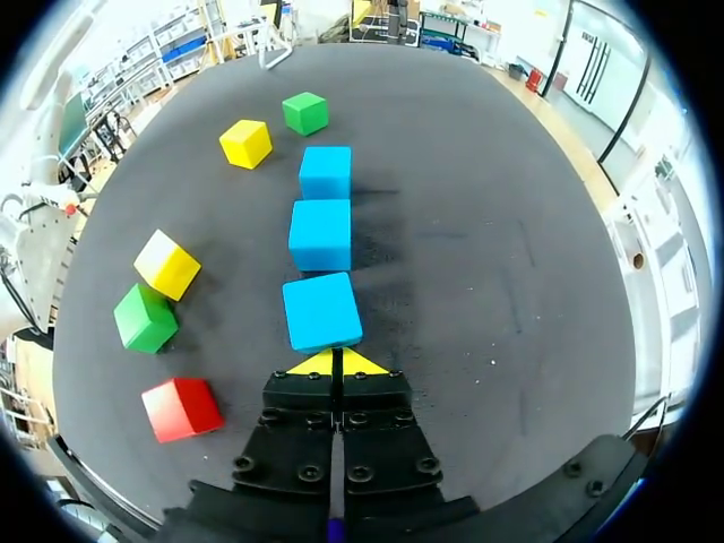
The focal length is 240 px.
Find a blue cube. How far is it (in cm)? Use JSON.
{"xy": [320, 306], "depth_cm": 9.9}
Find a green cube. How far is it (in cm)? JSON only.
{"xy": [306, 110], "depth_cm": 17.3}
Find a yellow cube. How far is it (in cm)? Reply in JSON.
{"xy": [164, 265], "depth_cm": 10.9}
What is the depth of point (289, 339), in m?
0.12
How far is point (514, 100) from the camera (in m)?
0.26
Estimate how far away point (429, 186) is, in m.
0.16
